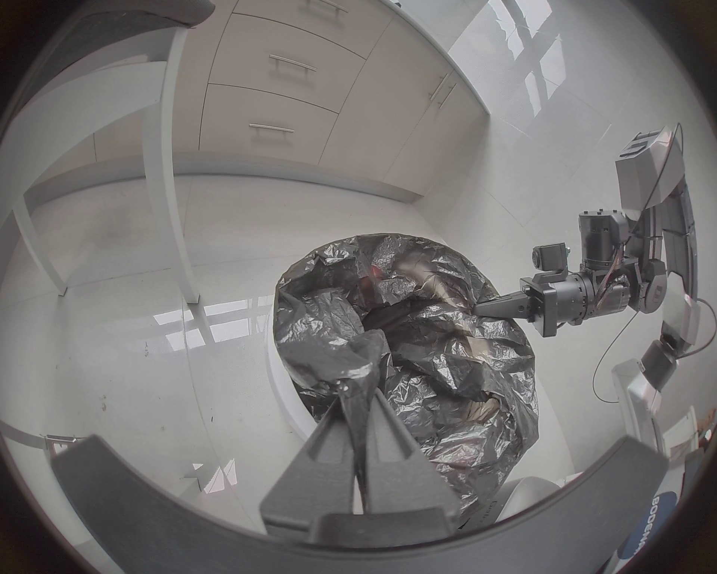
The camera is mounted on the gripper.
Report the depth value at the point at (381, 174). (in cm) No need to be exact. 90
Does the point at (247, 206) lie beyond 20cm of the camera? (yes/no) yes
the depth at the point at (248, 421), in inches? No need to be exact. 10
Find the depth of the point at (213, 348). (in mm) 294
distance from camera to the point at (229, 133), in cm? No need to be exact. 45
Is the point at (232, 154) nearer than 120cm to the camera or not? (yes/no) yes
